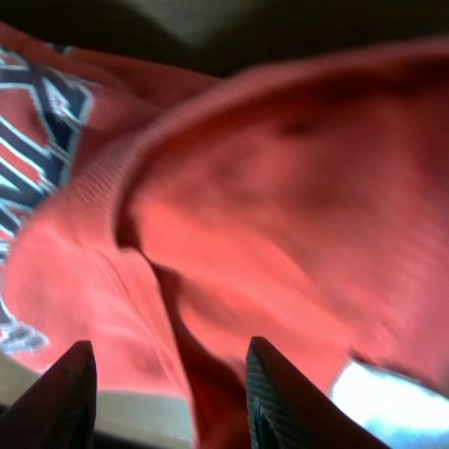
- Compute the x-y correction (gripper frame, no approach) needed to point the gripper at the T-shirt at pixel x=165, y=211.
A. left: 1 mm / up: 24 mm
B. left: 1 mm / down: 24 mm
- A
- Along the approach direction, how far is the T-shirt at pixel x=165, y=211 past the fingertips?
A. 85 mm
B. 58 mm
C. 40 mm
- C
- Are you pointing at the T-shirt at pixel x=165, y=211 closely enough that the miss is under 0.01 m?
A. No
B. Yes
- A
